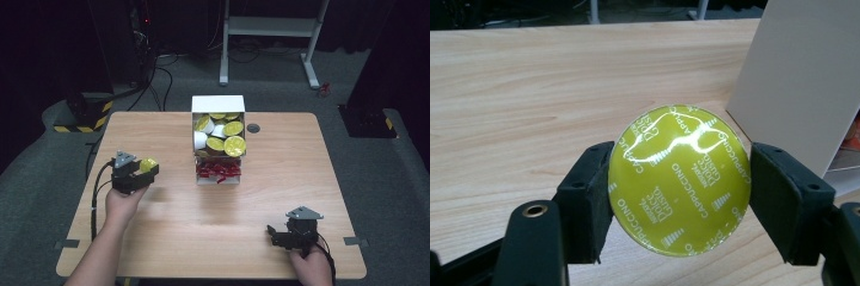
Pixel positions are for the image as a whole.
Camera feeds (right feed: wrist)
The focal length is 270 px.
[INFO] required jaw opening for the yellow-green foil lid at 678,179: 4.7 centimeters
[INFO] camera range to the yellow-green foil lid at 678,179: 8.3 centimeters
